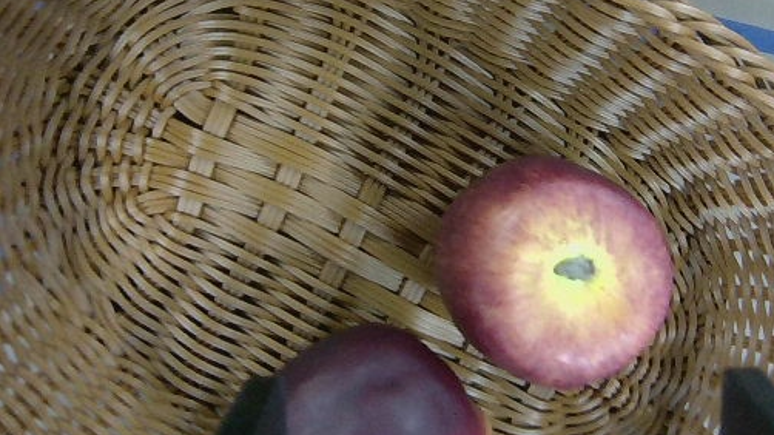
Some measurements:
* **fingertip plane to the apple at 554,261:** 61 mm
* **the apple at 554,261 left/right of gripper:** right
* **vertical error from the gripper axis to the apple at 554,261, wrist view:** up by 11 mm
